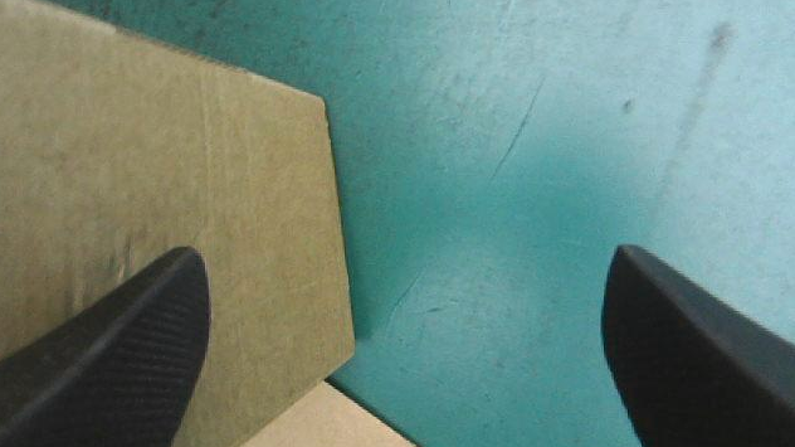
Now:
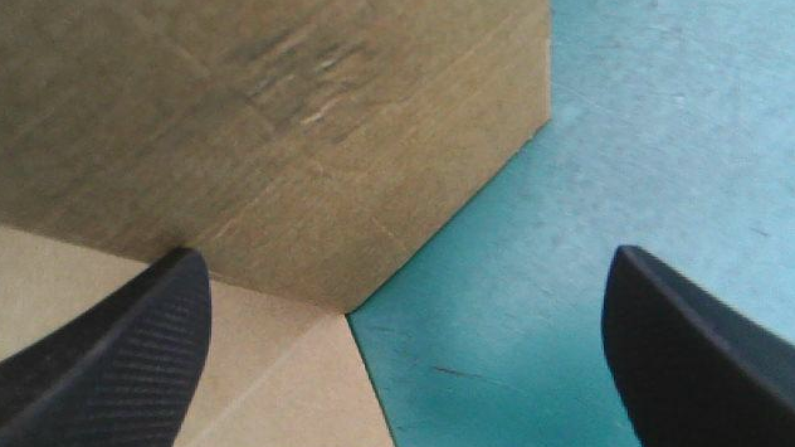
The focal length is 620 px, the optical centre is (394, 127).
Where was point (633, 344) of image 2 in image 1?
on the gripper
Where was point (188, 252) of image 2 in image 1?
on the gripper
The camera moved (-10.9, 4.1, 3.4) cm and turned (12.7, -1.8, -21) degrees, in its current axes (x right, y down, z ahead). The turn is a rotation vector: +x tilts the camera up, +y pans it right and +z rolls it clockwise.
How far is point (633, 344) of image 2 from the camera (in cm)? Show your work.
Match in image 1: it moves with the camera, so can't triangulate
Estimated depth ≈ 10.8 cm
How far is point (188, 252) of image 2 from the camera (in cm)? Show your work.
Match in image 1: it moves with the camera, so can't triangulate
Estimated depth ≈ 11.4 cm
